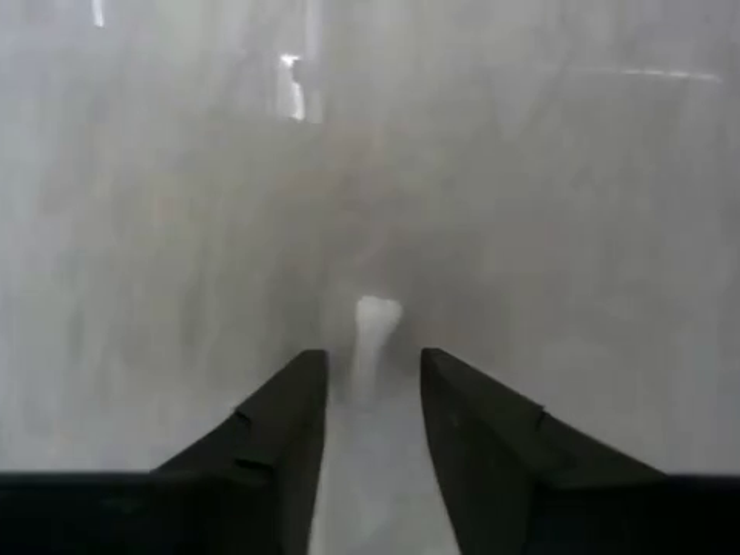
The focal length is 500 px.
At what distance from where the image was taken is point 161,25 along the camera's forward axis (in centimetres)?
8.0

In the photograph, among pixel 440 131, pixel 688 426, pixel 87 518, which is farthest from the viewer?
pixel 688 426

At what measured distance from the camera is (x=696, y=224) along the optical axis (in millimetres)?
113

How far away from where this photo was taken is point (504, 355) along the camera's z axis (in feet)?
0.36

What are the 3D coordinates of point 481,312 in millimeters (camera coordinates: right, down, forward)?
(23, 7, 106)

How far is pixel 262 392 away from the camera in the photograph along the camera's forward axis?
3.15 inches

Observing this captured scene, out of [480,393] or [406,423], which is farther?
[406,423]

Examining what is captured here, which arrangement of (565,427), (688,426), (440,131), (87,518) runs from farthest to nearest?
(688,426), (440,131), (565,427), (87,518)

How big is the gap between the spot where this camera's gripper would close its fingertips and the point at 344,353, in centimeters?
1.2

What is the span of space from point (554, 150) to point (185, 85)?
71 millimetres

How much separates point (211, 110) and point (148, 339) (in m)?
0.04

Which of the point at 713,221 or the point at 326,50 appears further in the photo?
the point at 713,221

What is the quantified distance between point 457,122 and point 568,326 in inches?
1.96

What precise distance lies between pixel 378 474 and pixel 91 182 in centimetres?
8.2

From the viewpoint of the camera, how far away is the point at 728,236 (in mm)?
116

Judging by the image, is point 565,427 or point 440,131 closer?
point 565,427

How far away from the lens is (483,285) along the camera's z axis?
0.343 feet

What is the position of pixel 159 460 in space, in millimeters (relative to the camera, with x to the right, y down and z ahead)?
(-40, 35, 92)

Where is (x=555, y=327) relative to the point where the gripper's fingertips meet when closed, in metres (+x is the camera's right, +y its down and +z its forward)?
(0.039, -0.009, 0.001)

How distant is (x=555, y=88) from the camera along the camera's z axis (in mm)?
99

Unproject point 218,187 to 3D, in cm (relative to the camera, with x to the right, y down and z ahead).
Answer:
(-2.7, -1.6, 8.8)

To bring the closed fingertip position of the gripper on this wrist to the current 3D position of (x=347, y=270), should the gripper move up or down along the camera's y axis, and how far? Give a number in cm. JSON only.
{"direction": "up", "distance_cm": 2.1}

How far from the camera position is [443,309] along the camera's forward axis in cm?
10.3

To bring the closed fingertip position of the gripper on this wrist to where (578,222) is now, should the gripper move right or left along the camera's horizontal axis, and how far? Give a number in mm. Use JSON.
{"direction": "right", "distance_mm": 42}

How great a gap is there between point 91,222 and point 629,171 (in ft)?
0.34

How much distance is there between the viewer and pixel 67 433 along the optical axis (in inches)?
3.35

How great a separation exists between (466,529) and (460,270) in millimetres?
47
